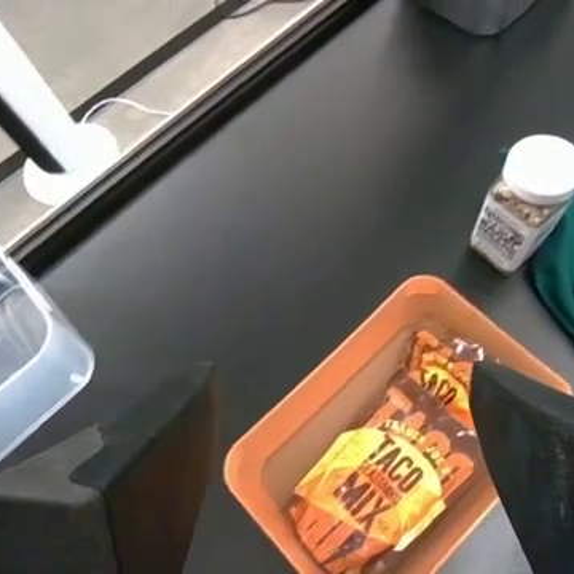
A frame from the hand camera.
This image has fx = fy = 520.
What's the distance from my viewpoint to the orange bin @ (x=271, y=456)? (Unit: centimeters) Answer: It's about 35.6 cm away.
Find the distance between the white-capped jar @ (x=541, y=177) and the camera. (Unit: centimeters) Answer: It's 31.6 cm away.
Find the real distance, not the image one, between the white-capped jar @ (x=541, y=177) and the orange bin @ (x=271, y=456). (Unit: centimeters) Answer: Around 25.2 cm.
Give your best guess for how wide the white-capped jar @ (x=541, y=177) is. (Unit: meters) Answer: Looks like 0.049 m.
